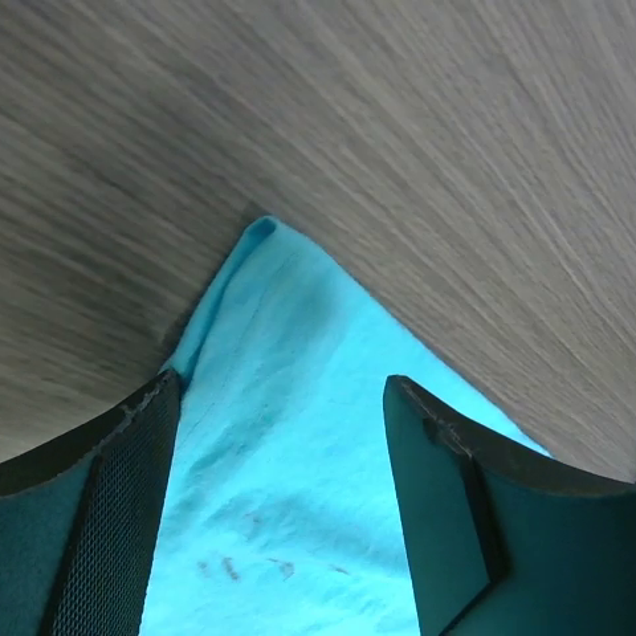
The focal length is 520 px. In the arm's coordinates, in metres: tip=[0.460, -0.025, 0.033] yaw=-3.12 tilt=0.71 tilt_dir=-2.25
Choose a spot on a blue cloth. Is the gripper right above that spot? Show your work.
Blue cloth: at (282, 542)
Going straight down, the gripper lands at: (258, 361)
Error right in the picture: about 0.010 m
Error up in the picture: about -0.080 m
Picture right, in the arm's axes = (cos(yaw), sin(yaw)) = (cos(-3.12), sin(-3.12)) = (-1.000, -0.022)
Picture up, in the arm's axes = (-sin(yaw), cos(yaw)) = (0.022, -1.000)
Move = error right * picture right + error up * picture up = 0.010 * (-1.000, -0.022) + (-0.080) * (0.022, -1.000) = (-0.012, 0.080) m
Goal = tip + move = (0.460, -0.025) + (-0.012, 0.080) = (0.448, 0.055) m
Length of the move = sqrt((-0.012)^2 + 0.080^2) = 0.081 m
Lined up (within 0.02 m)? 0.081 >= 0.02, so no
